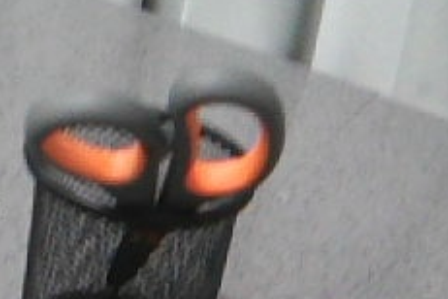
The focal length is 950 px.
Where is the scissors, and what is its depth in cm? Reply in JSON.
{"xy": [169, 189], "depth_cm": 30.4}
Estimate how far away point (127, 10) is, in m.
0.790
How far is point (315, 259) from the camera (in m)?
0.506
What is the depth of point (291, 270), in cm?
49.2
